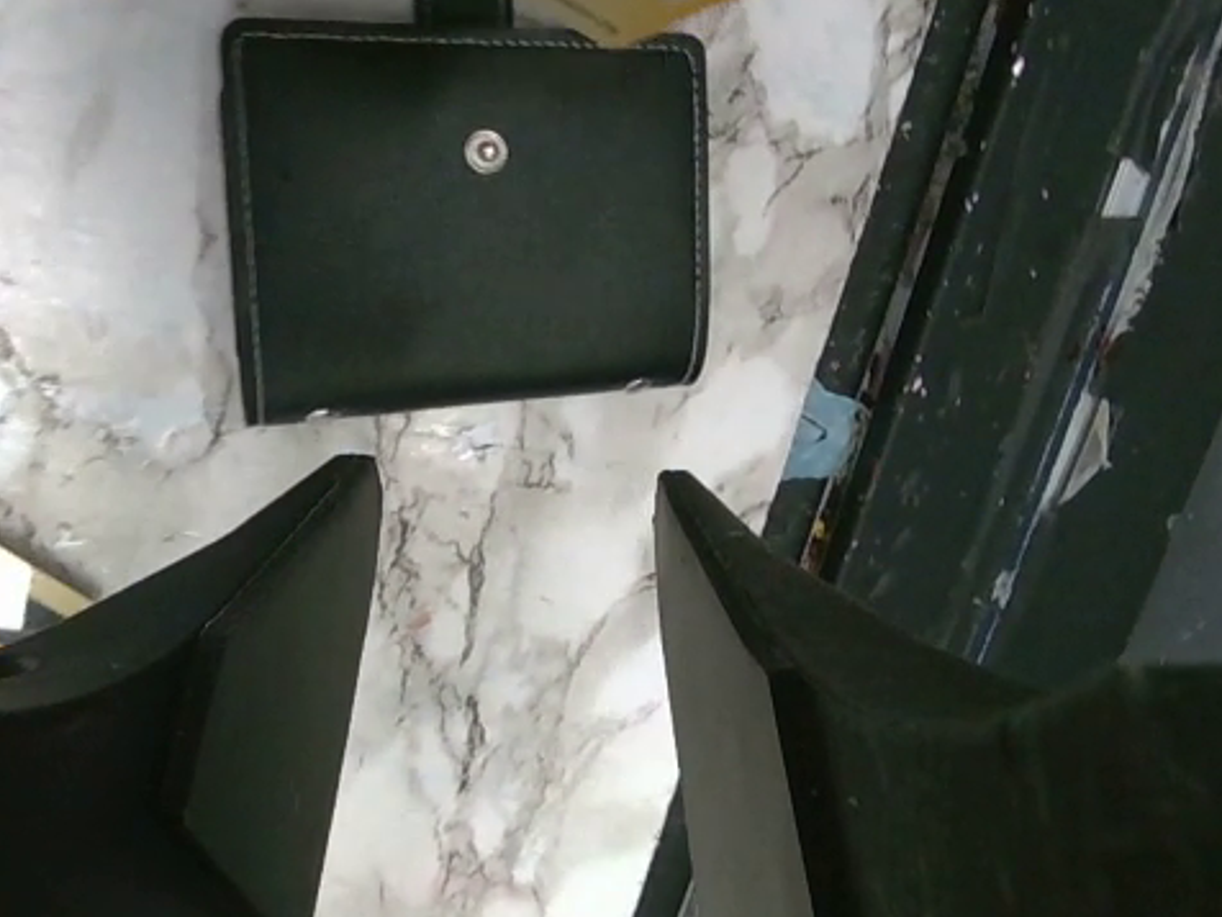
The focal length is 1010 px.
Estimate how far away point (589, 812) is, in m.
0.29
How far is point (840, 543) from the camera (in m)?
0.29
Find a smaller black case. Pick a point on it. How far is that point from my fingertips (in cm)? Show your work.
Where the fingertips would meet: pixel (508, 496), depth: about 14.9 cm
Smaller black case: pixel (409, 278), depth: about 21.0 cm
Forward = object depth - fingertip depth = 21.0 - 14.9 = 6.1 cm
Right of the fingertips: about -2.3 cm
Down from the fingertips: about -3.8 cm
Straight-line distance = sqrt(forward^2 + right^2 + down^2) = sqrt(6.1^2 + (-2.3)^2 + (-3.8)^2) = 7.5 cm
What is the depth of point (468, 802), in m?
0.27
